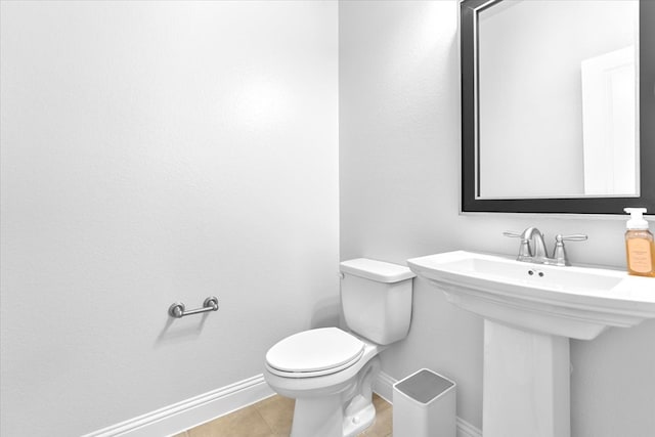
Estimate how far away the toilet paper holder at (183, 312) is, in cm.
139.8
